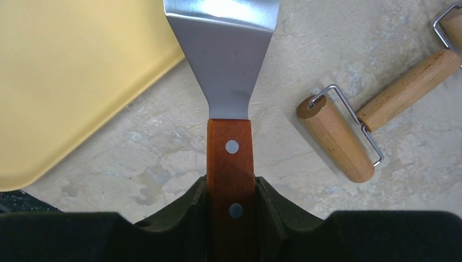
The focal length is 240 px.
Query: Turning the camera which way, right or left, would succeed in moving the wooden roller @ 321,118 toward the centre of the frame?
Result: right
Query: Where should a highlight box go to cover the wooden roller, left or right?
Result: right
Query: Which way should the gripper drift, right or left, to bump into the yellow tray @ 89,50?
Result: left
